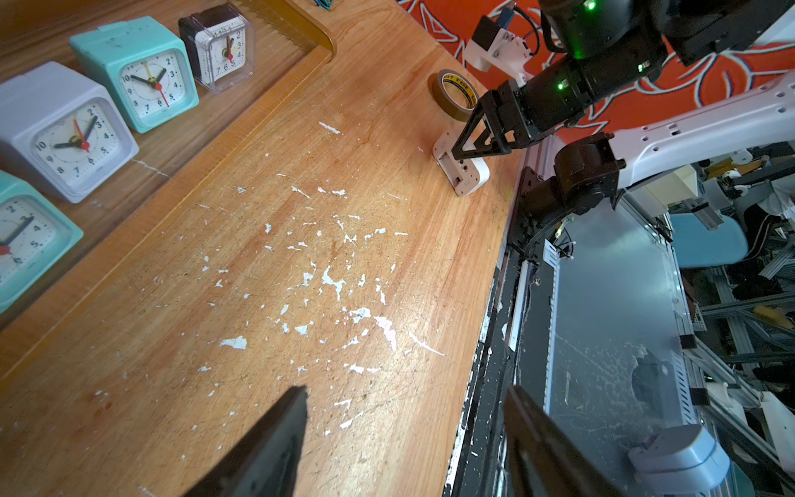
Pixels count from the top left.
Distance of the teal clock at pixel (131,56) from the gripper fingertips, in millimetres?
It measures 278 mm.
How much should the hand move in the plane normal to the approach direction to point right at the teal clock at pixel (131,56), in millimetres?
It's 193 mm to the left and 108 mm up in the gripper's frame.
